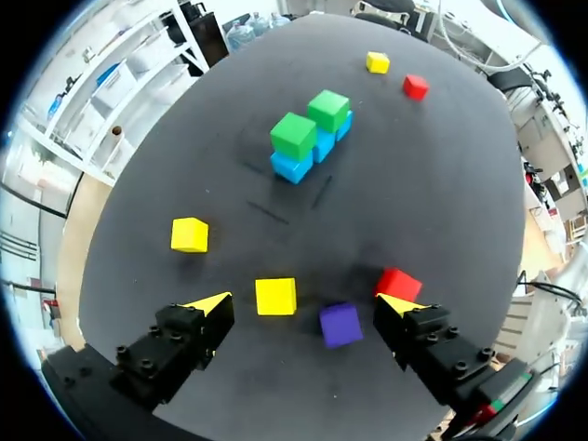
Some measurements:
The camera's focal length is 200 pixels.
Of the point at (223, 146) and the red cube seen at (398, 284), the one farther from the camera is the point at (223, 146).
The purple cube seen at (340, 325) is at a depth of 14 cm.
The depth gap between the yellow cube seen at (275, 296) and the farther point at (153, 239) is 6 cm.
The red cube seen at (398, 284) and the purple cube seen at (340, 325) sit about 6 cm from each other.
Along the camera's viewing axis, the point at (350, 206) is 19 cm out.
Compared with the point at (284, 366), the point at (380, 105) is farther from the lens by 7 cm.
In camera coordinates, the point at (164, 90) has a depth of 95 cm.
